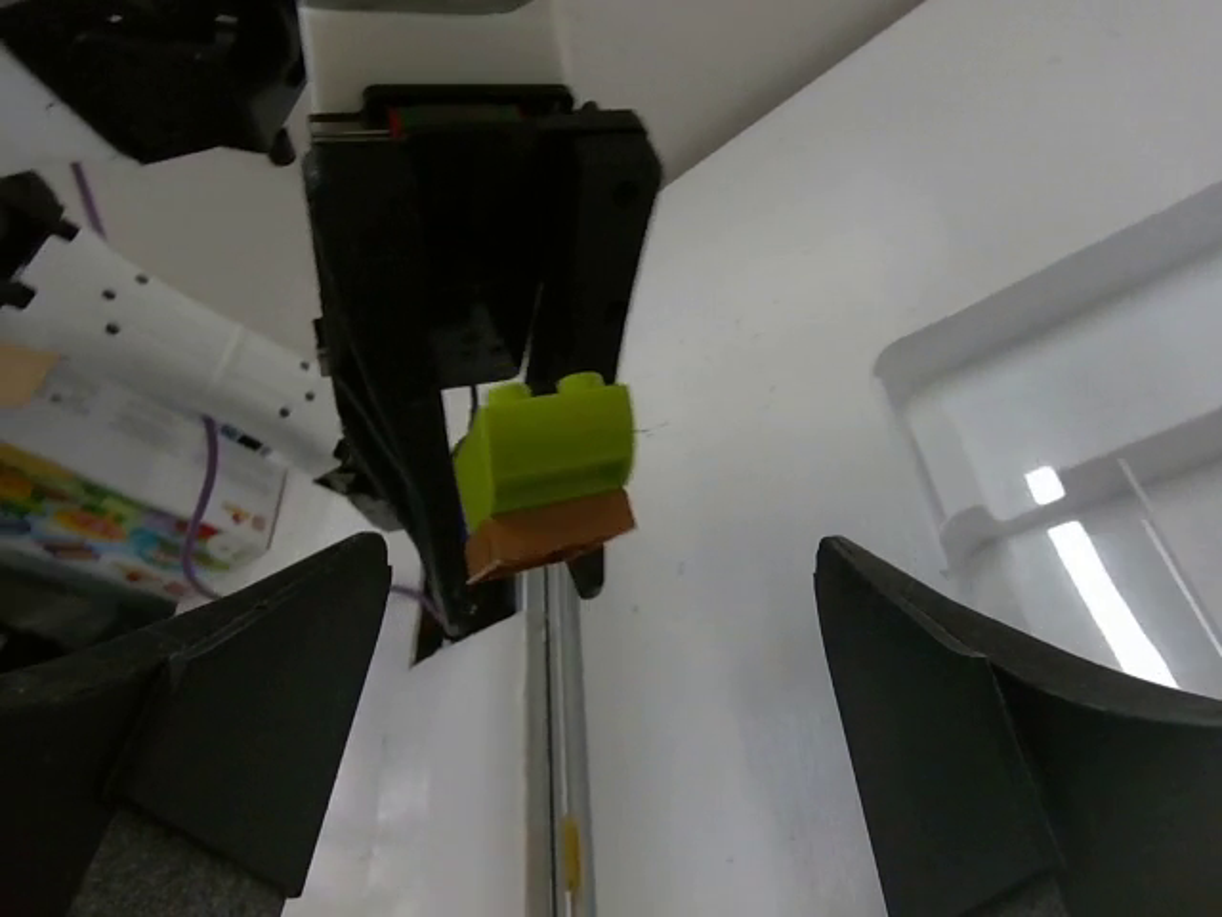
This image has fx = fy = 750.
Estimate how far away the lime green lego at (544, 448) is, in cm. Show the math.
Physical span ≈ 2.5 cm
Edge pixels: (526, 386), (560, 502)
Apparent span = sqrt((560 - 526)^2 + (502 - 386)^2) = 121 px
Depth = focal length * physical span / apparent span = 750 * 2.5 / 121 = 15.5 cm
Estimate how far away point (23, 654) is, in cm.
207.8
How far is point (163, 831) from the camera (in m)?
0.079
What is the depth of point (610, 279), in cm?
19.4
